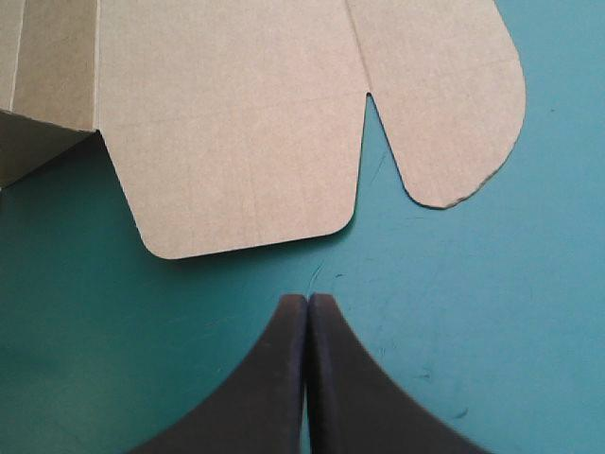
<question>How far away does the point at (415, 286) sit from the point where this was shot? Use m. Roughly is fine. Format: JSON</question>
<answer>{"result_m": 0.26}</answer>
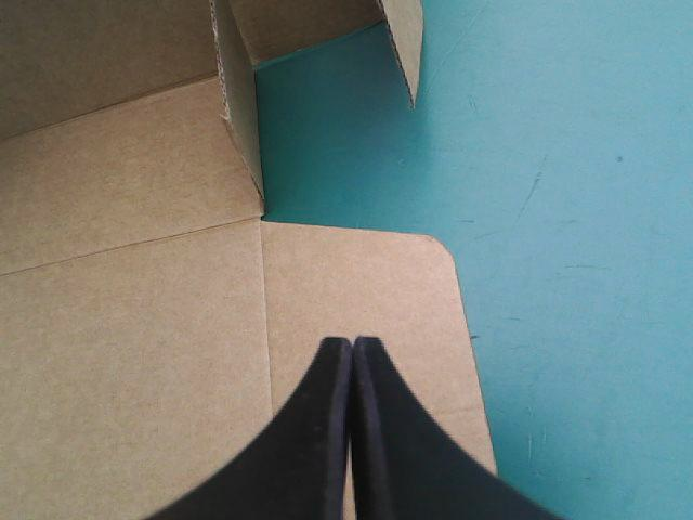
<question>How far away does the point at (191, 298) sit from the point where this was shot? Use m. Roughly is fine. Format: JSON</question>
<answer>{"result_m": 0.29}</answer>
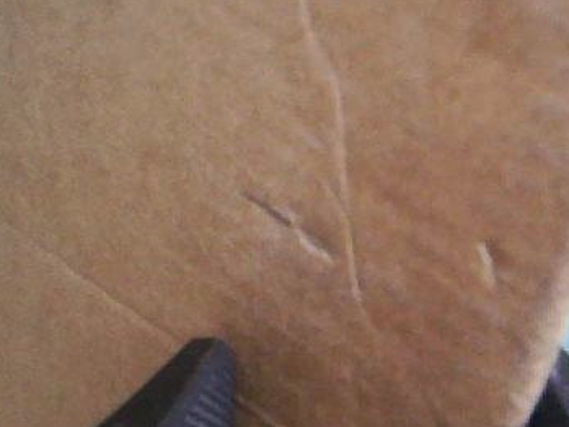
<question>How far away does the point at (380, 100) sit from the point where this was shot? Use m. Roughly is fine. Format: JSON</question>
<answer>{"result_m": 0.09}</answer>
